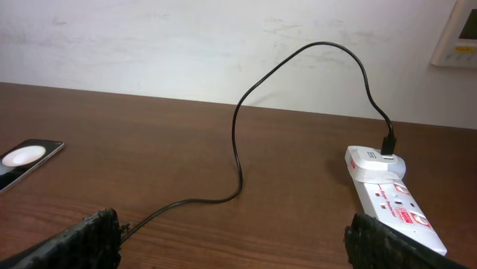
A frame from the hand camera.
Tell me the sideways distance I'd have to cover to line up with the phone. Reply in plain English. Estimate: 34 cm to the left.
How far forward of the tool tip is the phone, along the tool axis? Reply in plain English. That'd be 26 cm.
